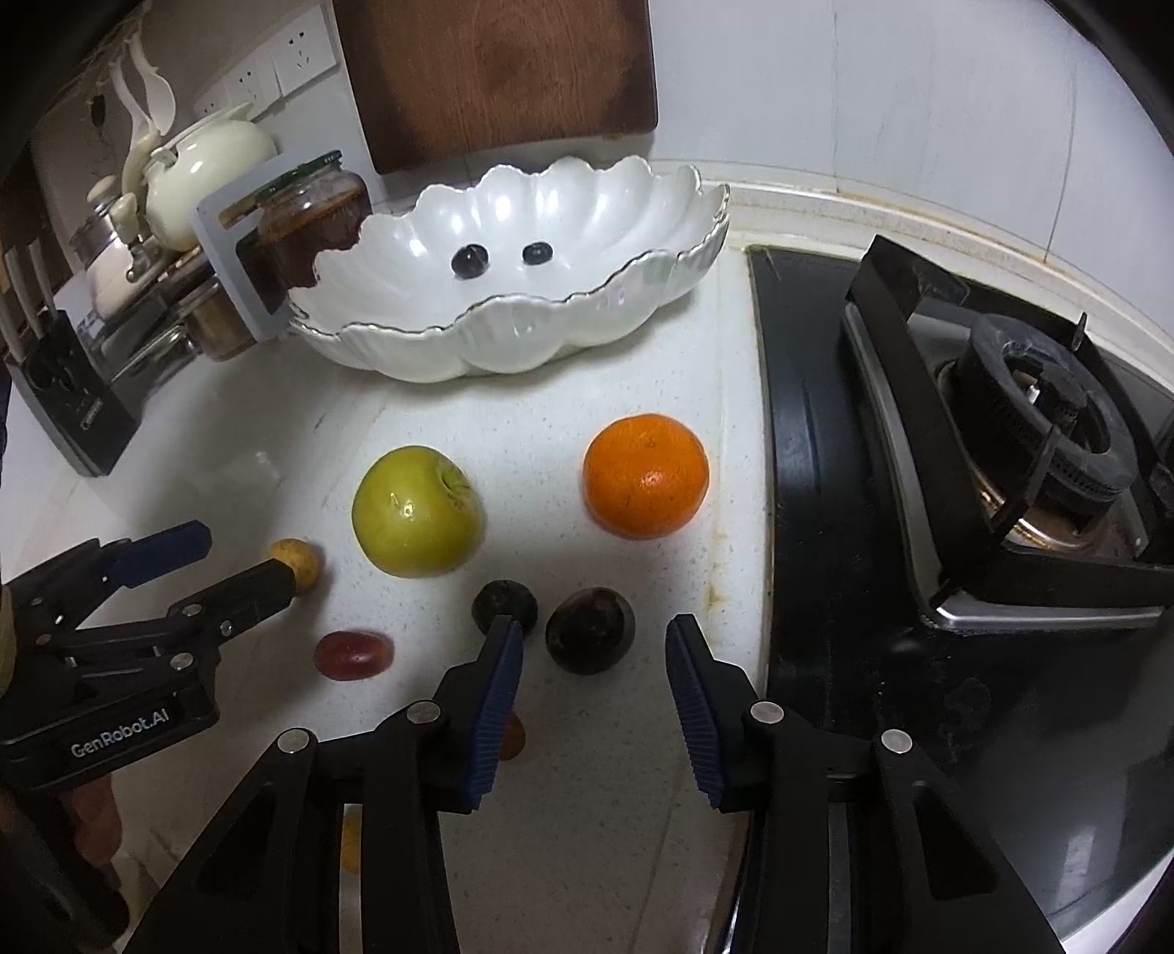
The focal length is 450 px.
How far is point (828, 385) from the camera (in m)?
0.200
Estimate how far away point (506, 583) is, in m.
0.154
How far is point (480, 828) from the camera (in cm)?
11.4
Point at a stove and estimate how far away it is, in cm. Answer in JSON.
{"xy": [976, 501], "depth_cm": 10.2}
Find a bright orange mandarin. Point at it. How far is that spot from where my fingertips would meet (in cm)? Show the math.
Where the fingertips would meet: pixel (597, 629), depth: about 12.9 cm
Bright orange mandarin: pixel (646, 468), depth: about 14.7 cm
Ahead = object depth - fingertip depth = 14.7 - 12.9 = 1.8 cm
Right of the fingertips: about 1.6 cm
Down from the fingertips: about -4.8 cm
Straight-line distance = sqrt(ahead^2 + right^2 + down^2) = sqrt(1.8^2 + 1.6^2 + (-4.8)^2) = 5.4 cm
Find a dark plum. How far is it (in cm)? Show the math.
Pixel: (593, 627)
Edge pixels: (558, 664), (624, 598)
Apparent size = sqrt((624 - 558)^2 + (664 - 598)^2) = 93 px
Physical size: about 2.9 cm
Depth = focal length * physical size / apparent size = 450 * 2.9 / 93 = 14.0 cm
